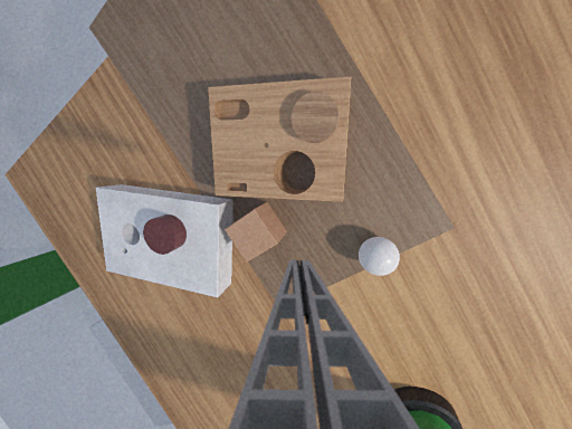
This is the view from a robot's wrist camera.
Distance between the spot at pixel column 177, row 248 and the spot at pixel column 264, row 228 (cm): 11
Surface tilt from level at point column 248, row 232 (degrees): 0
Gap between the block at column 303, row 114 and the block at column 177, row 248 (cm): 1
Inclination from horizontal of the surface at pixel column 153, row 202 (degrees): 1
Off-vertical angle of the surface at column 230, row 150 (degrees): 90
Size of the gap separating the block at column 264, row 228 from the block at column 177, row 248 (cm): 1
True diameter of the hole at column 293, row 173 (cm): 4
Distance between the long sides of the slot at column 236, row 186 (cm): 1
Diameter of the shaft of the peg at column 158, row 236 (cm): 4
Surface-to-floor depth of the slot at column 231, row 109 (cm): 1
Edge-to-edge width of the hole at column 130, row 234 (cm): 3
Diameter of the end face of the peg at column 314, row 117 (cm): 4
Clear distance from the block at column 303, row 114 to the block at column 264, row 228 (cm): 1
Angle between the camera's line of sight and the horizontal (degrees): 70
